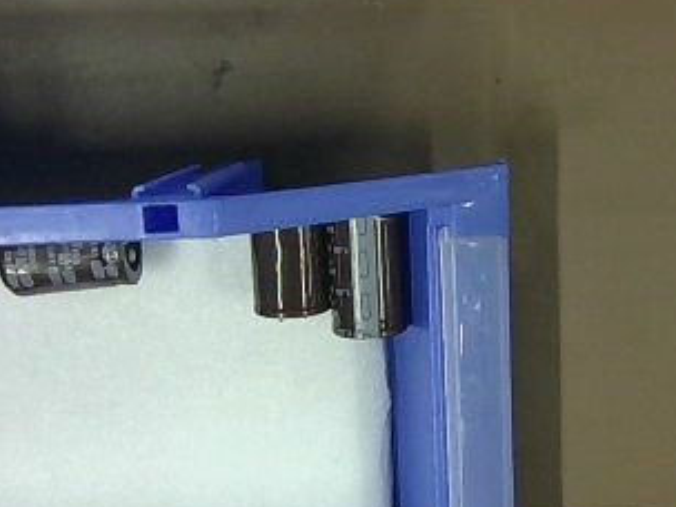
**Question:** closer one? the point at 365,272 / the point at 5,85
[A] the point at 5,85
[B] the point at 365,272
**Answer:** B

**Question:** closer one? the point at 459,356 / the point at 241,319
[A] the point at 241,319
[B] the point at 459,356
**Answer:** B

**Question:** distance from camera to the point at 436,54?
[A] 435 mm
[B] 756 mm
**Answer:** A

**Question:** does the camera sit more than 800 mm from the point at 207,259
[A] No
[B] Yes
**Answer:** A

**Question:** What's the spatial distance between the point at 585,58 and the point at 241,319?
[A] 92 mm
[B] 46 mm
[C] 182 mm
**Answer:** C

